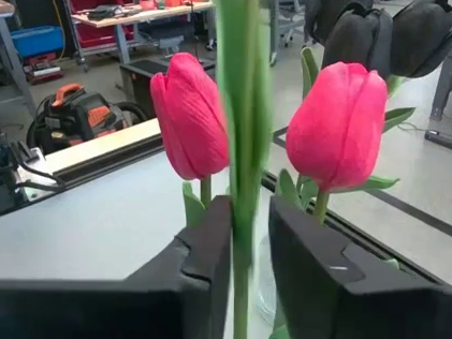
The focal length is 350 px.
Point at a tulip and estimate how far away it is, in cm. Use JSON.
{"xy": [427, 23], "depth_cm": 18.1}
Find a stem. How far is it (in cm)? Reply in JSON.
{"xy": [322, 194], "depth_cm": 13.7}
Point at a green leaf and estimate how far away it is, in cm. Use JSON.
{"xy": [396, 117], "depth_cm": 21.8}
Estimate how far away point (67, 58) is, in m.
4.16
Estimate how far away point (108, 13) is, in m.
2.94
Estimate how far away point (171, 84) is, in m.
0.12
